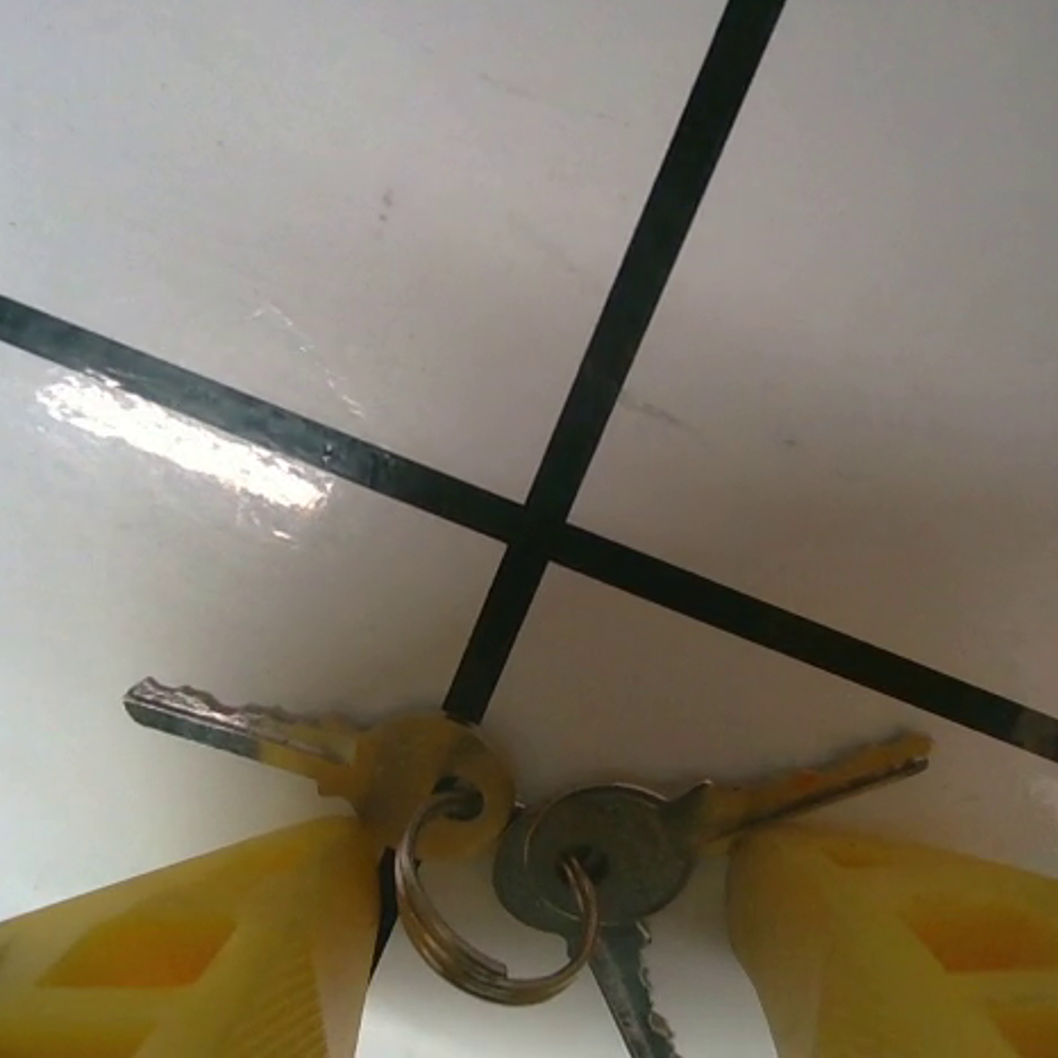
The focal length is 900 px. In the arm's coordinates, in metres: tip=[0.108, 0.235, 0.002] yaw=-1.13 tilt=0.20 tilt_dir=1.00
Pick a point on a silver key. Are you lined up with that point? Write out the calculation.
Silver key: at (600, 866)
Going straight down, the gripper lands at: (561, 853)
Offset right in the image: about 0.005 m
Offset up in the image: about 0.003 m
Image right, in the arm's axes = (cos(yaw), sin(yaw)) = (cos(-1.13), sin(-1.13)) = (0.427, -0.904)
Image up, in the arm's axes = (-sin(yaw), cos(yaw)) = (0.904, 0.427)
Move = offset right * image right + offset up * image up = 0.005 * (0.427, -0.904) + 0.003 * (0.904, 0.427) = (0.005, -0.003) m
Target = tip + move = (0.108, 0.235) + (0.005, -0.003) = (0.113, 0.232) m
Distance to move = sqrt(0.005^2 + (-0.003)^2) = 0.006 m
Lined up (within 0.02 m)? 0.006 < 0.02, so yes
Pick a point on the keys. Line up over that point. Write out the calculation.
Keys: at (543, 843)
Going straight down, the gripper lands at: (561, 853)
Offset right in the image: about -0.001 m
Offset up in the image: about 0.006 m
Image right, in the arm's axes = (cos(yaw), sin(yaw)) = (cos(-1.13), sin(-1.13)) = (0.427, -0.904)
Image up, in the arm's axes = (-sin(yaw), cos(yaw)) = (0.904, 0.427)
Move = offset right * image right + offset up * image up = -0.001 * (0.427, -0.904) + 0.006 * (0.904, 0.427) = (0.005, 0.003) m
Target = tip + move = (0.108, 0.235) + (0.005, 0.003) = (0.113, 0.238) m
Distance to move = sqrt(0.005^2 + 0.003^2) = 0.006 m
Lined up already (within 0.02 m)? 0.006 < 0.02, so yes
